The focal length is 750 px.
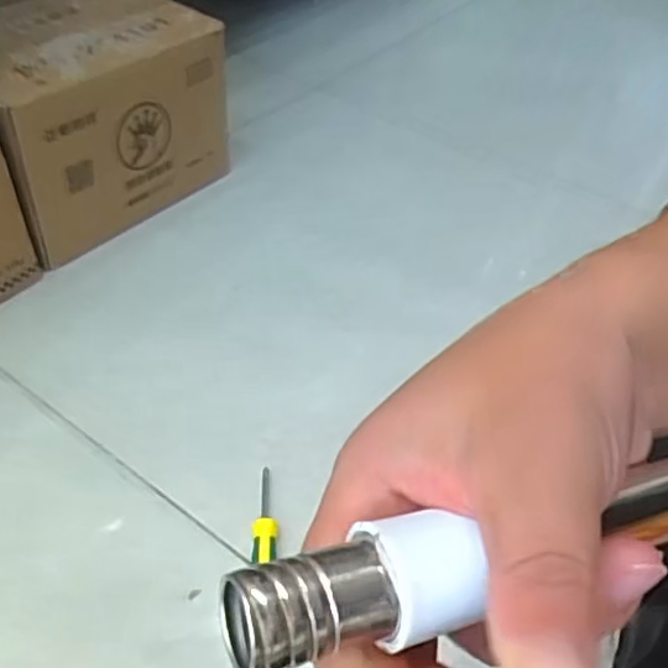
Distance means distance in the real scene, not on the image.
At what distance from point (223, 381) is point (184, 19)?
511 millimetres

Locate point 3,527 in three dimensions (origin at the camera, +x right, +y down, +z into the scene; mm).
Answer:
(-306, 179, 684)

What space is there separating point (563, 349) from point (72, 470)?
0.659m

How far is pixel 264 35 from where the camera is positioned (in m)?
1.457

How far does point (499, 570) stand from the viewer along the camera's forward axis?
143 mm

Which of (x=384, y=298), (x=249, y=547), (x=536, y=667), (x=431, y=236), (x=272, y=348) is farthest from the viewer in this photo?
(x=431, y=236)

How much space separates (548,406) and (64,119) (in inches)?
32.51

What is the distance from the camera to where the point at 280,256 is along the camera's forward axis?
3.268ft

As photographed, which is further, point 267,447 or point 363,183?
point 363,183

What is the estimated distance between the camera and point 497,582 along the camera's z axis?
0.465ft

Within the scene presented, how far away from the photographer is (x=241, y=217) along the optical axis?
41.66 inches

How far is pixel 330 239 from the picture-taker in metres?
1.055

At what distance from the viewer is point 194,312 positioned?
2.995ft

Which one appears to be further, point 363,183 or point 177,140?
point 363,183

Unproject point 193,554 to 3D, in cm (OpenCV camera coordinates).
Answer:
(-12.9, 20.2, 68.1)

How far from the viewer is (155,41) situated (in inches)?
36.66

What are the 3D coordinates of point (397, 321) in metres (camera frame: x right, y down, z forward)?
(0.079, -0.016, 0.938)

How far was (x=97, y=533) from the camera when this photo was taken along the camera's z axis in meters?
0.688

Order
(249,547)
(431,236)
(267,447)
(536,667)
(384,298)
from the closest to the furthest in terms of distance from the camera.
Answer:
(536,667), (249,547), (267,447), (384,298), (431,236)

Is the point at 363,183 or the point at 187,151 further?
the point at 363,183

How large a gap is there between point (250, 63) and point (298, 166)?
12.67 inches

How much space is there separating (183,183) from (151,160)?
0.081m

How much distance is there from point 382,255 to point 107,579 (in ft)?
1.901
